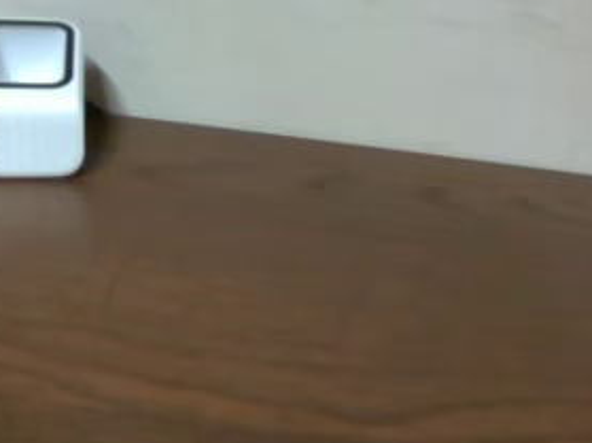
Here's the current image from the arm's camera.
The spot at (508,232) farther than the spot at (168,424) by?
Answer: 196 mm
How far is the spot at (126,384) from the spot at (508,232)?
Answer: 305 mm
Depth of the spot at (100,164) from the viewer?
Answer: 529 mm
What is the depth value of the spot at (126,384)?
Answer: 333 mm
